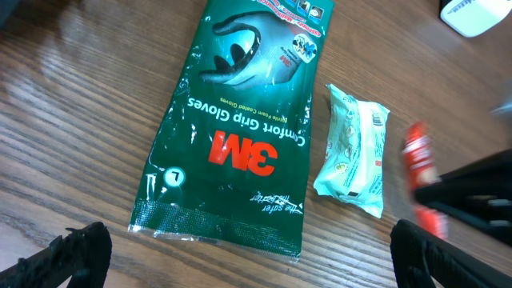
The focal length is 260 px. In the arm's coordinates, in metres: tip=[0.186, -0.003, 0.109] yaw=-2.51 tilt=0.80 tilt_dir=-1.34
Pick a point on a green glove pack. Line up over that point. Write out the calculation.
Green glove pack: pixel (221, 196)
Spot straight below the gripper: (198, 224)
Offset right in the image ≈ 0.016 m
Offset up in the image ≈ 0.022 m
Image right, in the arm's axes = (cos(yaw), sin(yaw)) = (cos(-2.51), sin(-2.51)) = (-0.807, -0.590)
Image up, in the arm's axes = (-sin(yaw), cos(yaw)) = (0.590, -0.807)
Move = offset right × image right + offset up × image up = 0.016 × (-0.807, -0.590) + 0.022 × (0.590, -0.807) = (0.000, -0.027) m
New position = tip + move = (0.186, -0.003) + (0.000, -0.027) = (0.186, -0.030) m
Length of the move = √(0.000² + (-0.027)²) = 0.027 m
Already lined up (within 0.02 m)? 0.027 ≥ 0.02, so no
